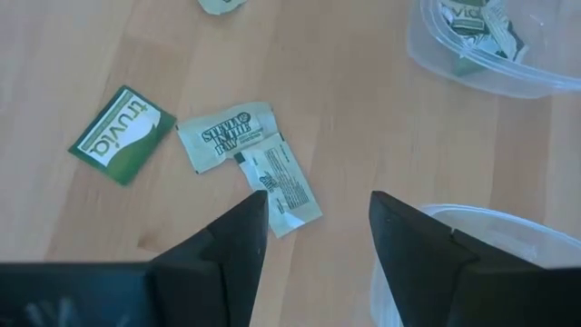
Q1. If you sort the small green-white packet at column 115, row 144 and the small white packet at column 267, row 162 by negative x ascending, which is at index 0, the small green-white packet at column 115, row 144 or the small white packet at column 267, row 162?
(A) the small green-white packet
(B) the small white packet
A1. (B) the small white packet

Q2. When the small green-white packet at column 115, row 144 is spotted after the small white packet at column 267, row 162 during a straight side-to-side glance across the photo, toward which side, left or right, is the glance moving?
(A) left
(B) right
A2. (A) left

